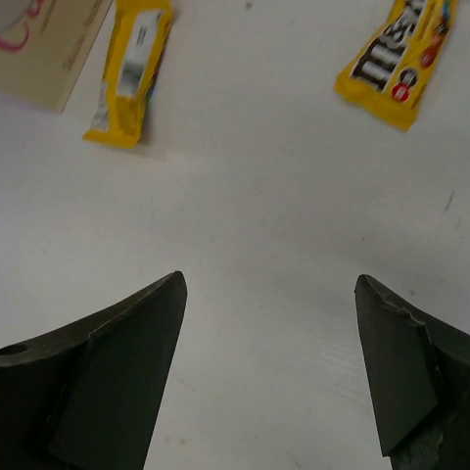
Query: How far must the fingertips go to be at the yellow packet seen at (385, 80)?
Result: ~19 centimetres.
